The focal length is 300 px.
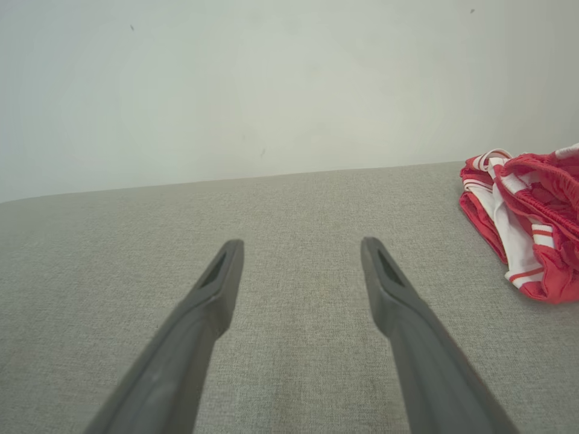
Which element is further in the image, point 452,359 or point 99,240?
point 99,240

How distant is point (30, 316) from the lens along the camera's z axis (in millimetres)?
259

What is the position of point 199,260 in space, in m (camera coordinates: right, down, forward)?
(-0.085, 0.042, 0.286)

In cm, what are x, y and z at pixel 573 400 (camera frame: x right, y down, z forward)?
(15.8, 10.2, 13.9)

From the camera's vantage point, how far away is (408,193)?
34.9 centimetres

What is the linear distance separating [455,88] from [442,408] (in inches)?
24.27

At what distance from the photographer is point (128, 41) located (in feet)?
1.898

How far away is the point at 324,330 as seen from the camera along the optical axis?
0.203 m

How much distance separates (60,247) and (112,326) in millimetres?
174

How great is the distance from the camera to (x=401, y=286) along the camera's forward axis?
0.276 ft

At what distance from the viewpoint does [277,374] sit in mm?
182

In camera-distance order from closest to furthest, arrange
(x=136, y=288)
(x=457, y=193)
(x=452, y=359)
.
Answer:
(x=452, y=359)
(x=136, y=288)
(x=457, y=193)

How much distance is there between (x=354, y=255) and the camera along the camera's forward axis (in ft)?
0.858

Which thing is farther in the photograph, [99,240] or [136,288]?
[99,240]

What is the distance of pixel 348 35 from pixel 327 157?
0.216 meters

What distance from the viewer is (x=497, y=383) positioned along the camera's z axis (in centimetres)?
15.5

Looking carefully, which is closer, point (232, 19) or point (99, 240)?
point (99, 240)

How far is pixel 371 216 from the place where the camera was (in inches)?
12.32

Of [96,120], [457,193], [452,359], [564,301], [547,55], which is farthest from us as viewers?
[96,120]

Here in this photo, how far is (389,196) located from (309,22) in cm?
36.5

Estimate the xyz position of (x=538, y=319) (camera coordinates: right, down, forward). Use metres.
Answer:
(0.172, 0.070, 0.182)

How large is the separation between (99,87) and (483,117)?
0.748 metres

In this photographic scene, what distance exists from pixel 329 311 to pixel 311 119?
463mm
